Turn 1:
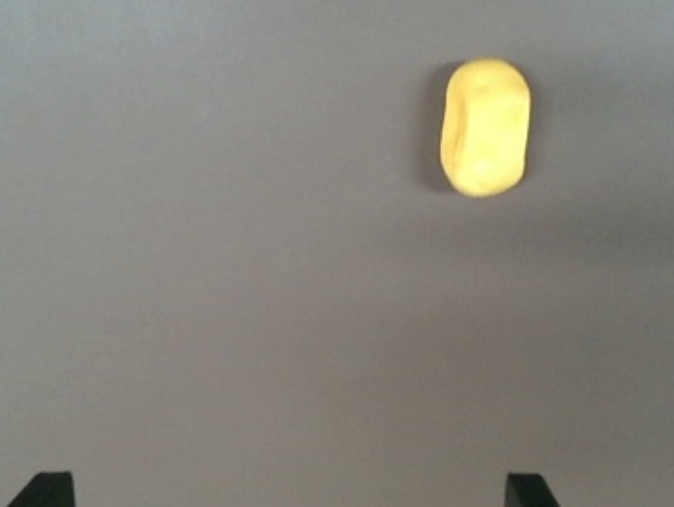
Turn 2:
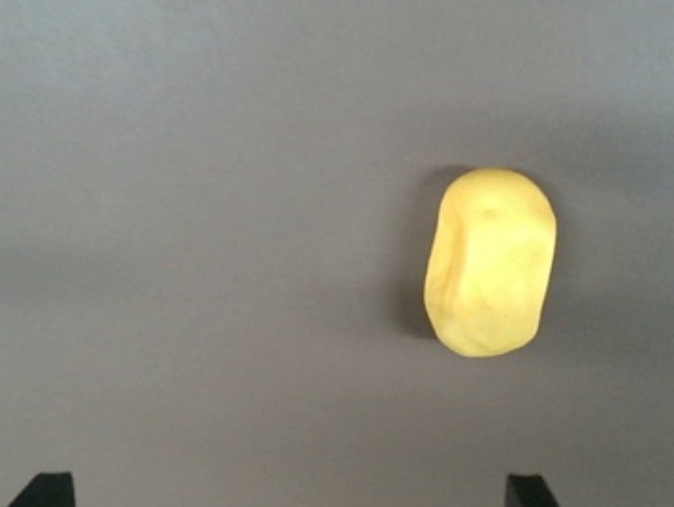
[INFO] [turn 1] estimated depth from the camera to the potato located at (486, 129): 0.471 m.
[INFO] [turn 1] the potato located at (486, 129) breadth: 0.056 m.
